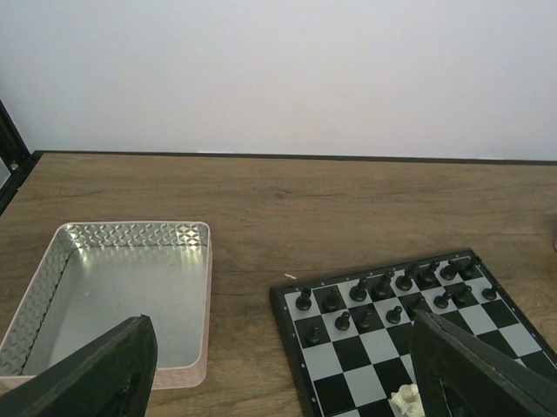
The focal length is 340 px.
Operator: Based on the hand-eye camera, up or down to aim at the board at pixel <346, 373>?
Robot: down
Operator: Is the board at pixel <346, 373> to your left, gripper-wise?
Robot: No.
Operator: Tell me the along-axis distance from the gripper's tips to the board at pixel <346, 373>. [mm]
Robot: 161
